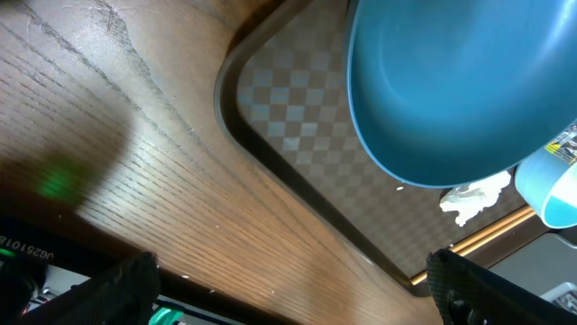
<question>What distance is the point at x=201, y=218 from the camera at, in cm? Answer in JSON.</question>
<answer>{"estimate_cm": 24.4}</answer>
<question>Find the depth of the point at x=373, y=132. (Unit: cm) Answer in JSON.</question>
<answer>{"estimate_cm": 20.1}</answer>
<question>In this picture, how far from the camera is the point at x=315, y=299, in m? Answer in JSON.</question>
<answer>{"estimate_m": 0.356}</answer>
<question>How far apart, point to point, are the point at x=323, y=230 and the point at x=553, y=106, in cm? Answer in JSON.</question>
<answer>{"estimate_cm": 20.8}</answer>
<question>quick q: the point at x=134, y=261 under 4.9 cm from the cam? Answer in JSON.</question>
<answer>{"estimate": false}</answer>
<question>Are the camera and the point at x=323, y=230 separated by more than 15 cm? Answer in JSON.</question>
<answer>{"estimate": true}</answer>
